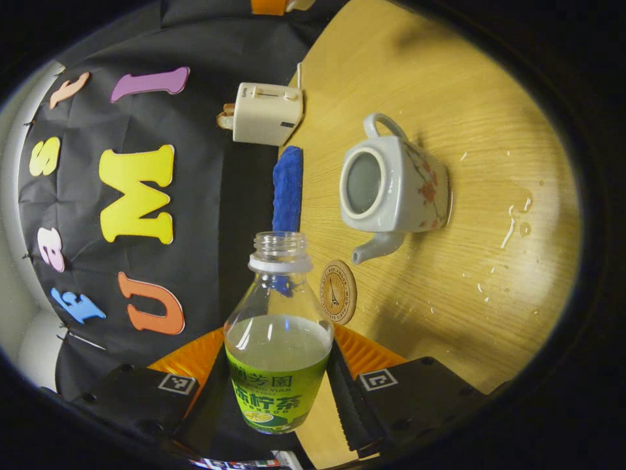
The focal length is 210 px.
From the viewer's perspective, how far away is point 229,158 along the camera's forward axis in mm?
504

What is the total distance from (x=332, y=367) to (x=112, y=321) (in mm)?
936

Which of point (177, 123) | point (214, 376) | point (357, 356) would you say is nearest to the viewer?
point (214, 376)

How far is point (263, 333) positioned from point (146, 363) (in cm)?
95.3

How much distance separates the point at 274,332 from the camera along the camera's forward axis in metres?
0.09

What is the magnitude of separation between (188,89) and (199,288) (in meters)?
0.72

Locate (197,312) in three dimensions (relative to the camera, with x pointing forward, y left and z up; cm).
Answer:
(55.1, 36.4, -29.0)

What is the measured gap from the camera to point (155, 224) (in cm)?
46.2

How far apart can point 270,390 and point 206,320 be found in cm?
63.1

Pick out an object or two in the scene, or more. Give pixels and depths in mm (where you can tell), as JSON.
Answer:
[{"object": "blue towel", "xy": [287, 187]}, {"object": "teapot", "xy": [393, 190]}, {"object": "desk", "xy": [445, 84]}, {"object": "water bottle", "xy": [278, 340]}, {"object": "round coaster", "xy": [338, 292]}, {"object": "white toaster", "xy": [268, 111], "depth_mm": 335}]

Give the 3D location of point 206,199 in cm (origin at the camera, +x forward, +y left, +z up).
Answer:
(50.2, 28.7, 11.3)

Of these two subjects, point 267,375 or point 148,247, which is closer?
point 267,375

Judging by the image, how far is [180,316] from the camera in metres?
0.54

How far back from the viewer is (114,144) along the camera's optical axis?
0.35 metres

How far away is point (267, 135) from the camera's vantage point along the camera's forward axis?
16.65 inches

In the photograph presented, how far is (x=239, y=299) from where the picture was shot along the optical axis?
1.927 ft

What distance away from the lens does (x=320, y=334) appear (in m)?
0.09

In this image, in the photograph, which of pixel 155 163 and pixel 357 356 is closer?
pixel 357 356
